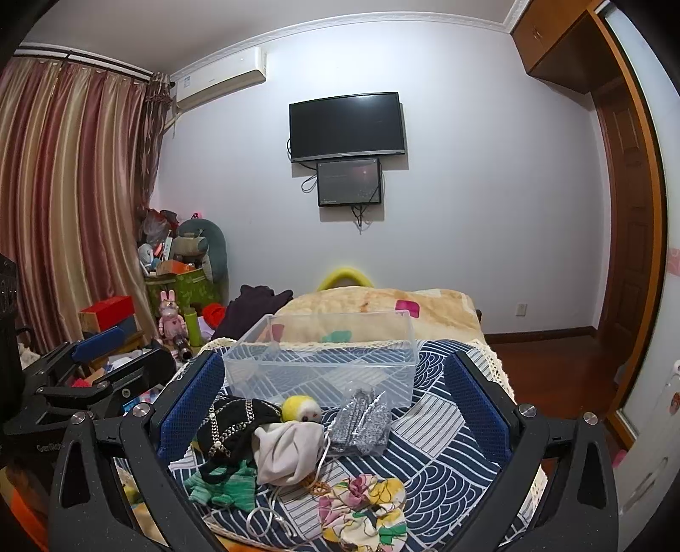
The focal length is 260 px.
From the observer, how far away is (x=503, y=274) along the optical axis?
1495 millimetres

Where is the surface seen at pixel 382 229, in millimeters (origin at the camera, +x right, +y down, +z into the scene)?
(312, -332, 1606)

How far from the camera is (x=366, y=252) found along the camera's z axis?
5.461ft

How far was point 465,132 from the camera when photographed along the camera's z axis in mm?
1323

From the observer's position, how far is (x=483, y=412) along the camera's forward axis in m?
0.071

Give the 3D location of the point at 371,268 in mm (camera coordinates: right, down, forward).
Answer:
(250, -90, 1686)

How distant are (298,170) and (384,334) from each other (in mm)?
1473

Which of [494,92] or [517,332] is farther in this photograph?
[517,332]

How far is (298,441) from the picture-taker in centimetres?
20.0

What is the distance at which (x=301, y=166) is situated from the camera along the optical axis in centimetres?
160.7

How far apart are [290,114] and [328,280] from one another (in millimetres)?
1150

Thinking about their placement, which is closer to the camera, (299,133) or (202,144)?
(299,133)

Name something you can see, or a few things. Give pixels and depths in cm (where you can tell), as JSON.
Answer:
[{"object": "black chain-trimmed bag", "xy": [232, 425]}, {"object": "floral scrunchie", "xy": [366, 510]}, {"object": "white cloth", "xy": [289, 450], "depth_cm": 19.6}, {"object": "silver glitter pouch", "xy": [361, 421], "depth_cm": 24.7}, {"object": "folded beige blanket", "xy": [446, 316], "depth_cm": 82.2}, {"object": "yellow plush toy", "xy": [302, 410], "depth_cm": 26.8}]

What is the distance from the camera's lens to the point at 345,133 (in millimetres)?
1434

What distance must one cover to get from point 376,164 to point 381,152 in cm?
8.8

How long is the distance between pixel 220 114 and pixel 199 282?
1.311m

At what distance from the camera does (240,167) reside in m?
1.689

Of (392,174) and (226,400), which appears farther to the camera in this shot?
(392,174)
